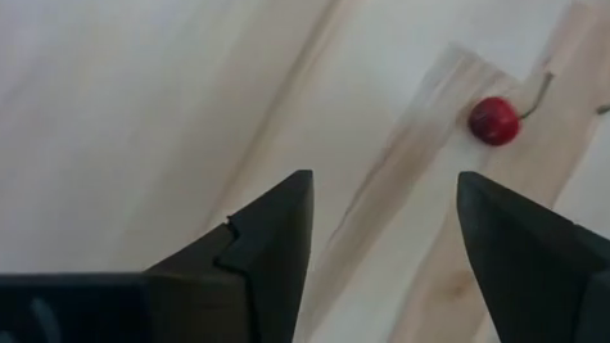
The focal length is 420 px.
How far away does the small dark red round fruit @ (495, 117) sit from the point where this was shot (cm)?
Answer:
About 18.5cm
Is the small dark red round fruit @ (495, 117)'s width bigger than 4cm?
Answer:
No
